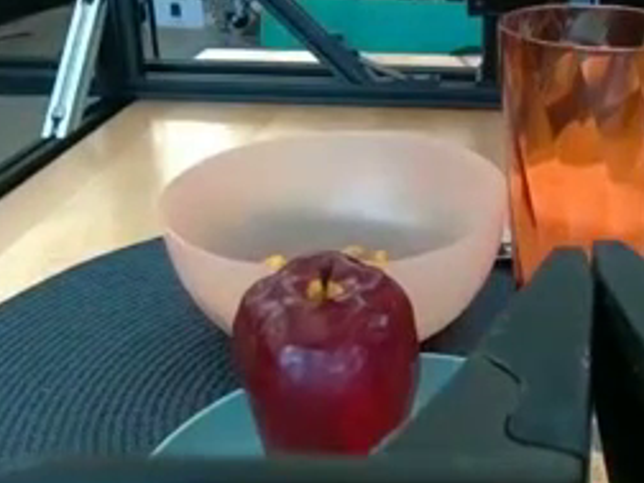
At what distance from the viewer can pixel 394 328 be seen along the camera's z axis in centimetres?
30.0

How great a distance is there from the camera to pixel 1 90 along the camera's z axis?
83.4 cm

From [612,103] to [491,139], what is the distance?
1.138ft

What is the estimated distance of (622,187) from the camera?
1.113 ft

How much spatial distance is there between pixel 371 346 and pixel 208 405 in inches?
4.45

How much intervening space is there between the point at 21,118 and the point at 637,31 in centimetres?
57.5

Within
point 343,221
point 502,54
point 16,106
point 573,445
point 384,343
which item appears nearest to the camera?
point 573,445

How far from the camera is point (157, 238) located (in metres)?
0.531

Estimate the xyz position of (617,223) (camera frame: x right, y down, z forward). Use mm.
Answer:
(129, -7, 347)

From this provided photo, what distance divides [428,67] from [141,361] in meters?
0.465

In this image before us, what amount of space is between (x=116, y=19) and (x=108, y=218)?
270 millimetres

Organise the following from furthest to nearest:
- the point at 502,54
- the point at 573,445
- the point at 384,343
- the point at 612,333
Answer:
the point at 502,54 > the point at 384,343 > the point at 612,333 > the point at 573,445

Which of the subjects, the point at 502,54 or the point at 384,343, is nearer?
the point at 384,343

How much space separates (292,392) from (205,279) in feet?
0.305

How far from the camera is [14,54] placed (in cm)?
84.7

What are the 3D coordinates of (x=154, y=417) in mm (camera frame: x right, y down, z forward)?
(-66, 73, 376)

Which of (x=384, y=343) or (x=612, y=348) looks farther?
(x=384, y=343)

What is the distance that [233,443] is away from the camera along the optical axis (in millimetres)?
350

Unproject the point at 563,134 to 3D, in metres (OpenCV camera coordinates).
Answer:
(0.102, -0.045, 0.335)

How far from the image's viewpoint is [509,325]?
0.259 feet

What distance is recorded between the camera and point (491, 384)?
2.68 inches

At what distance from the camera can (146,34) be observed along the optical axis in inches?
31.27

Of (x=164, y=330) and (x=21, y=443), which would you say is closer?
(x=21, y=443)
